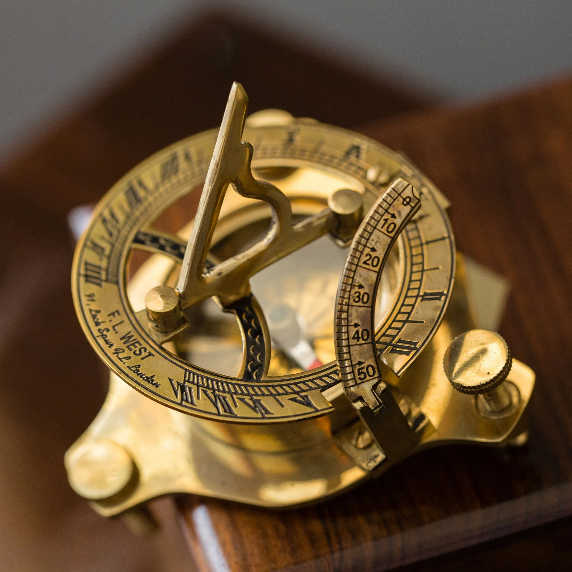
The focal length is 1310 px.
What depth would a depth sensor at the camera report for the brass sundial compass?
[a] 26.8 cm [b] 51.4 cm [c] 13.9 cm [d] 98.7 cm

[a] 26.8 cm

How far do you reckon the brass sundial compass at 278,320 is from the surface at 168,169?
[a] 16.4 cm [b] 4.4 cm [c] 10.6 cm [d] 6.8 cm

[b] 4.4 cm

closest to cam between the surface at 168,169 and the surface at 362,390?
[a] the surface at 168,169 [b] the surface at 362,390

[b] the surface at 362,390

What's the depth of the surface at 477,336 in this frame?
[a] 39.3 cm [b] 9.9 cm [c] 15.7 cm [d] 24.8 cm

[d] 24.8 cm

